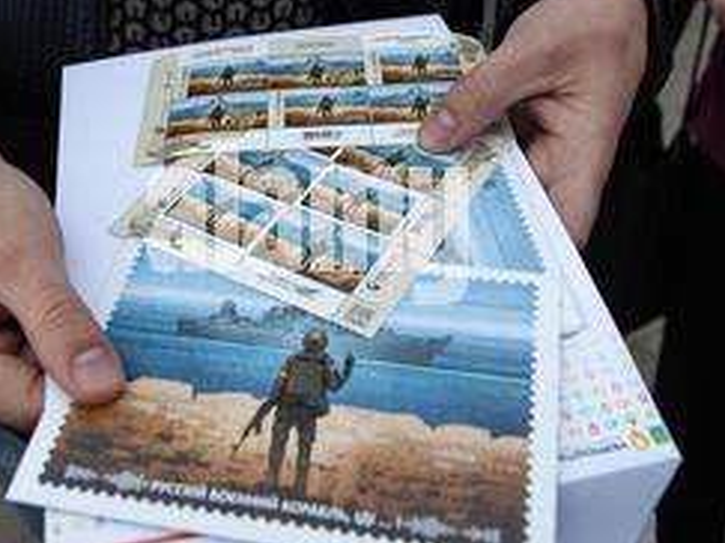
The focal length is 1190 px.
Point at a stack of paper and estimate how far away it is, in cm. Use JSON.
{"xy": [320, 311], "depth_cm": 44.2}
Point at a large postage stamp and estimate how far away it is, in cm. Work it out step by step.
Location: (323, 422)
Opposite edges: (49, 410), (556, 434)
Size in the image = √((556 - 49)² + (434 - 410)²) = 508 px
Real size ≈ 17.5 cm
Distance = focal length · real size / size in the image = 1190 · 17.5 / 508 = 41.0 cm
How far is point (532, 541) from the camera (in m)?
0.38
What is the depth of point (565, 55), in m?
0.52
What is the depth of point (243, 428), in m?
0.41
